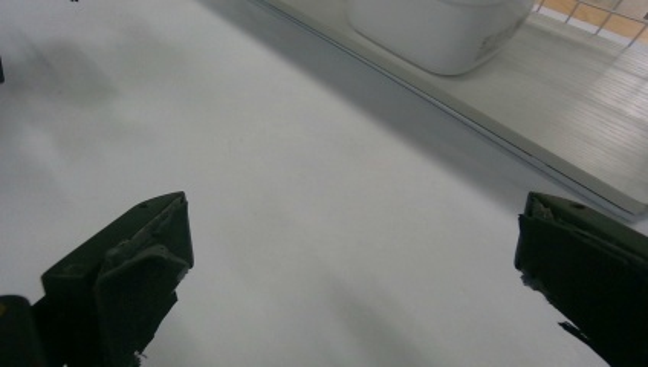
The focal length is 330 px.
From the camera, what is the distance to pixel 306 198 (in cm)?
19.9

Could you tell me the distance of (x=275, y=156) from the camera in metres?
0.22

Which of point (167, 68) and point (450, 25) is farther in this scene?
point (167, 68)

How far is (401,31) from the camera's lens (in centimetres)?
23.4

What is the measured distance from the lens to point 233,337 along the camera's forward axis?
0.506 feet

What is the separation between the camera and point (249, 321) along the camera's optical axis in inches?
6.23

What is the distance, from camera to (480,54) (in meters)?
0.23

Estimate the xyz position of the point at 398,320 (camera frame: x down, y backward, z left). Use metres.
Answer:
(0.066, -0.158, -0.036)

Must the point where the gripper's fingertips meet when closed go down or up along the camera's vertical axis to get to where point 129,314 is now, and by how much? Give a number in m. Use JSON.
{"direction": "down", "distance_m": 0.018}

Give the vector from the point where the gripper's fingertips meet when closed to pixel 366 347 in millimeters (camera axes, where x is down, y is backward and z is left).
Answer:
(69, -39, -11)

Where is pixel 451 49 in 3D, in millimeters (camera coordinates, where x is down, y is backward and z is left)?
(-88, -218, -84)

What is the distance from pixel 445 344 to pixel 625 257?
0.11m

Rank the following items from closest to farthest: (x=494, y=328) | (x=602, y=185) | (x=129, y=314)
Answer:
(x=129, y=314) → (x=494, y=328) → (x=602, y=185)

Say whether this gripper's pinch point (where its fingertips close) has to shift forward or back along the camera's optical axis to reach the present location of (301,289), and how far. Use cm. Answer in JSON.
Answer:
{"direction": "forward", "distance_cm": 5.5}

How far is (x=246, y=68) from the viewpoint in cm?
27.2

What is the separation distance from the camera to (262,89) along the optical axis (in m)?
0.26

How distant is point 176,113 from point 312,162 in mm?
109

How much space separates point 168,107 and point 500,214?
0.23 metres

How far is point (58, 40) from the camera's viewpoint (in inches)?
11.46

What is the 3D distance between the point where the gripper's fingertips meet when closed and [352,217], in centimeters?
8.0

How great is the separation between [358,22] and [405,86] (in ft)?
0.21

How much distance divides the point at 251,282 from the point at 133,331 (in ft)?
0.35

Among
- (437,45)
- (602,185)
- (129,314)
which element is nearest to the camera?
(129,314)

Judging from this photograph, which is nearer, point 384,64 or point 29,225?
point 29,225

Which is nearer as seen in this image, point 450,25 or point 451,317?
point 451,317

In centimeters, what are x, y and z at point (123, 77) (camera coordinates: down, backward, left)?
(-8.5, -26.4, 16.0)

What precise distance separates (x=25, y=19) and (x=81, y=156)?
0.665ft
